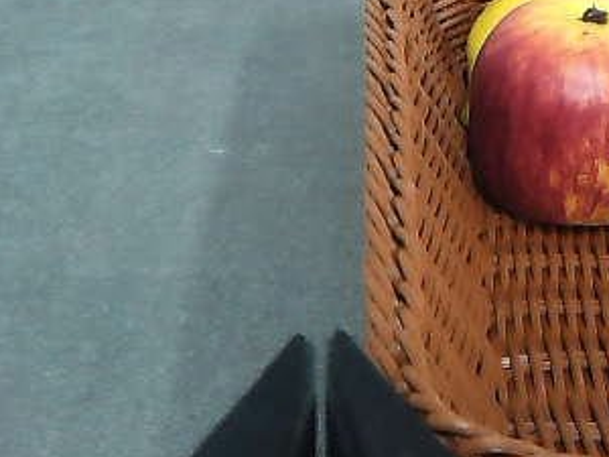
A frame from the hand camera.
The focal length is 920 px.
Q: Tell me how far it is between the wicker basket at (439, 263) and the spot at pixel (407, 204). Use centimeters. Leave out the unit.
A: 1.8
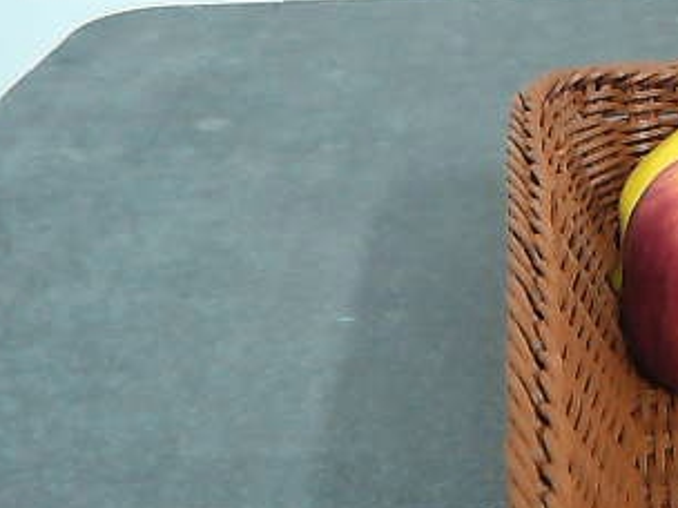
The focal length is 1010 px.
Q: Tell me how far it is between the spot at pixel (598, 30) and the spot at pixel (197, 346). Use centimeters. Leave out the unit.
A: 36.8
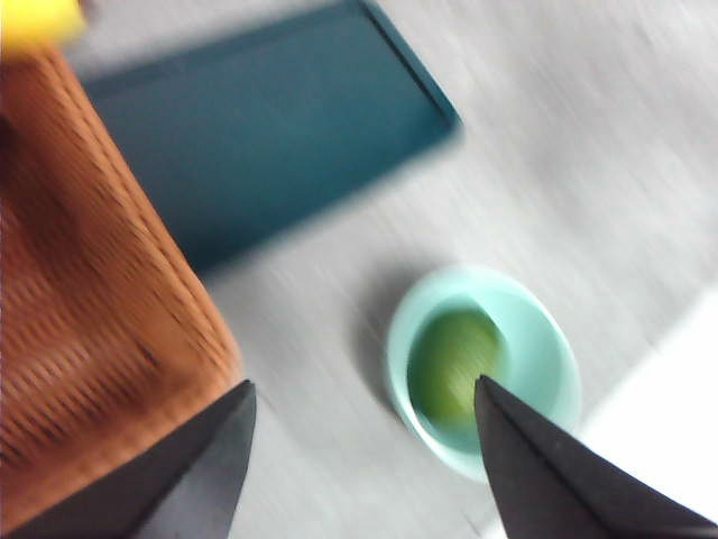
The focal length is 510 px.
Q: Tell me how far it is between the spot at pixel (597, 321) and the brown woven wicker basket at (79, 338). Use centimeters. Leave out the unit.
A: 36.6
